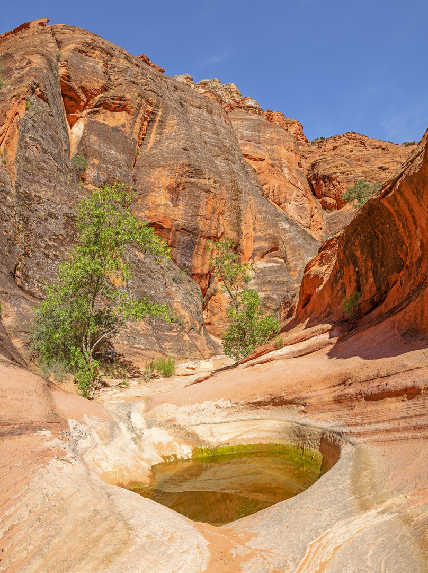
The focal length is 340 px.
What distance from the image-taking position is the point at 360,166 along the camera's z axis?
151ft

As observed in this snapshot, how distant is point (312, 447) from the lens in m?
6.20

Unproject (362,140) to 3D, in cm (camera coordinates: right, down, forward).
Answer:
(2318, -2285, 5400)

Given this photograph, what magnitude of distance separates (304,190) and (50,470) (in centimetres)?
4345

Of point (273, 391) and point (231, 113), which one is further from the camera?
point (231, 113)

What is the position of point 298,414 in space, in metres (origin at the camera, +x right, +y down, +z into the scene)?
(1.68, 2.55, 6.88)

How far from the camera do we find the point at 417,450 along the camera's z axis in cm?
405

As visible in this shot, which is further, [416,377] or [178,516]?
[416,377]

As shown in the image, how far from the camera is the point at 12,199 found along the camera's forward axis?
14.5 meters

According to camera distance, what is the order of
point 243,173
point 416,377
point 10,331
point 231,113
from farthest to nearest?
1. point 231,113
2. point 243,173
3. point 10,331
4. point 416,377

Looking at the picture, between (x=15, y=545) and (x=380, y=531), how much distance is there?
3.08 m

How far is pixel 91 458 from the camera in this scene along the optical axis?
17.4 feet

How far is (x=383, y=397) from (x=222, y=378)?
4.42 meters

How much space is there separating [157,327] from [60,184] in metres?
8.31

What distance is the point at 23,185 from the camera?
50.0 feet

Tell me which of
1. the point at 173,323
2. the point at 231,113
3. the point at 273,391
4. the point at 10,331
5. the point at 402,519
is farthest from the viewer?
the point at 231,113

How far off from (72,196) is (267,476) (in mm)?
15318

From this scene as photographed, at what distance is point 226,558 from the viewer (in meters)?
2.98

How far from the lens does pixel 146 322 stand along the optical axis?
16.5m

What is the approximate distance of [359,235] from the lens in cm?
1019

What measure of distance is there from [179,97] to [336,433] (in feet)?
115

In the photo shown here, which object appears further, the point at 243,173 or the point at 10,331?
the point at 243,173

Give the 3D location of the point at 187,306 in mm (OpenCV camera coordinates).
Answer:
(-1544, 1146, 19906)
